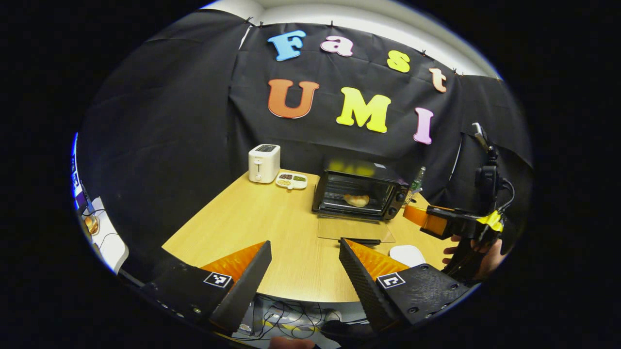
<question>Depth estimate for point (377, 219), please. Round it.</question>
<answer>It's roughly 20 inches from the lens.</answer>
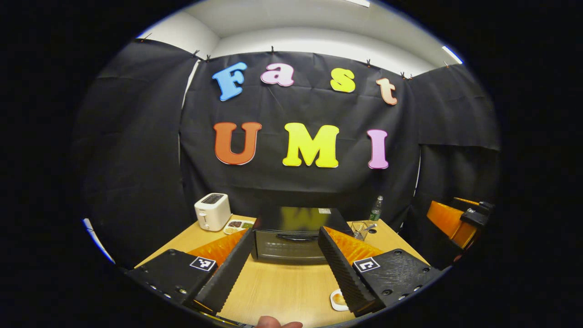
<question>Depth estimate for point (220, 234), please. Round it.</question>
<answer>It's roughly 21 inches from the lens.</answer>
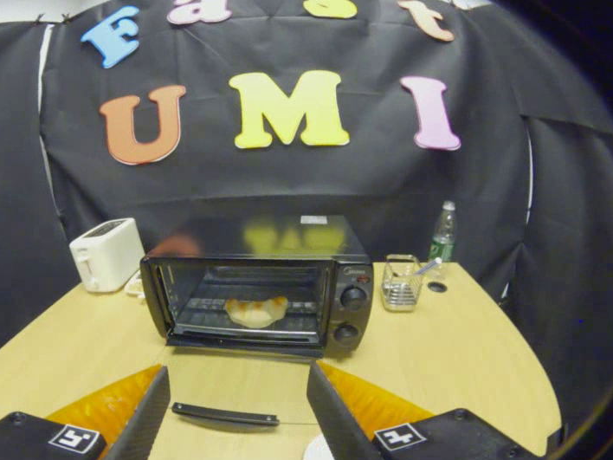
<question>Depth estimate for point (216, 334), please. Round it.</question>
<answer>It's roughly 16 inches from the lens.</answer>
